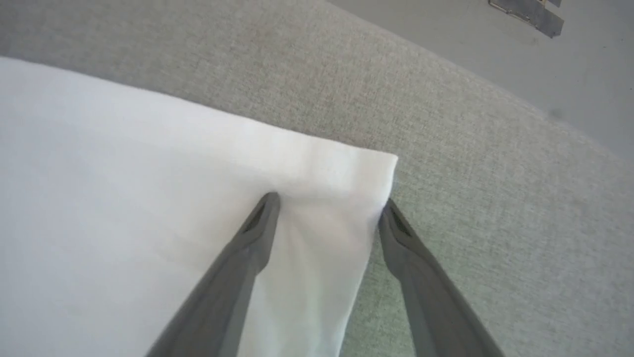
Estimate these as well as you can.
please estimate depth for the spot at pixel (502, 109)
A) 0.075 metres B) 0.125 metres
B)

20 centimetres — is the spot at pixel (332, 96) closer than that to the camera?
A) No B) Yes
B)

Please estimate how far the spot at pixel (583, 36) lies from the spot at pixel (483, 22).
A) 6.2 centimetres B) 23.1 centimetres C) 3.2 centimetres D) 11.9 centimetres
B)

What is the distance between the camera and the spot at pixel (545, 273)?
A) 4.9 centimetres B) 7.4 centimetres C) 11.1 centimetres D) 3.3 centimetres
C)

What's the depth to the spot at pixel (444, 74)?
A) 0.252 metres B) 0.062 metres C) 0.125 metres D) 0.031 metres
C)

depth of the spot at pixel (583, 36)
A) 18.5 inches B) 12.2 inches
A)

